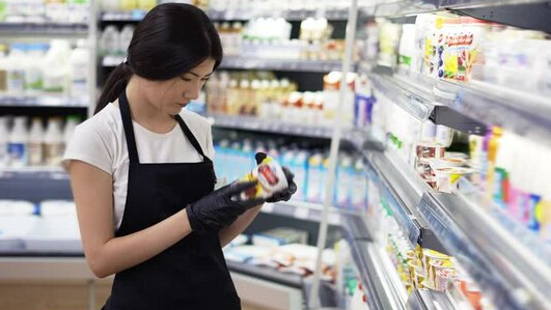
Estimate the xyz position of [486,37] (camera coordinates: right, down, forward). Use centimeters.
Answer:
(47, -26, 168)

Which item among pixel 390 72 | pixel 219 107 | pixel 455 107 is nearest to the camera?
pixel 455 107

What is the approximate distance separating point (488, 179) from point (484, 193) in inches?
1.6

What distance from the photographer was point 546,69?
1210 mm

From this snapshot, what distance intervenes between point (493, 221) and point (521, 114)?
328 millimetres

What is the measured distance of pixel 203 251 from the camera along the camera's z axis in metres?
2.12

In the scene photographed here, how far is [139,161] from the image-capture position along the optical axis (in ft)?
6.76

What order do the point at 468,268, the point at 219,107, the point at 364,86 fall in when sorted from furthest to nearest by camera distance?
the point at 219,107
the point at 364,86
the point at 468,268

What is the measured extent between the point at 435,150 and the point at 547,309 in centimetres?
117

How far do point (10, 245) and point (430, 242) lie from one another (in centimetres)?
283

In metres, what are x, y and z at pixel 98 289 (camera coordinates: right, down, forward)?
(-0.90, 0.69, 3.90)

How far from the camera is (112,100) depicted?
2.16 m

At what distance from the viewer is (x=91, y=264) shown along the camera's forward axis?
2023mm

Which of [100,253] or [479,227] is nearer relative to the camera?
[479,227]

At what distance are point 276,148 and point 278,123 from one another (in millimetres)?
258

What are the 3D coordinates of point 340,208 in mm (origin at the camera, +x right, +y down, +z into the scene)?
(329, 272, 3829)

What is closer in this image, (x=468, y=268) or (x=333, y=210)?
(x=468, y=268)

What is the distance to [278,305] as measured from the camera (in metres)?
3.70

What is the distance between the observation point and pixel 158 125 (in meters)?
2.13

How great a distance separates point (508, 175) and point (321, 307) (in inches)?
86.5

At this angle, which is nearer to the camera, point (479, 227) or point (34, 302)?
point (479, 227)

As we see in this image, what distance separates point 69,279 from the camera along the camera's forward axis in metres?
3.91

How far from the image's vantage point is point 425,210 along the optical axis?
5.88 feet
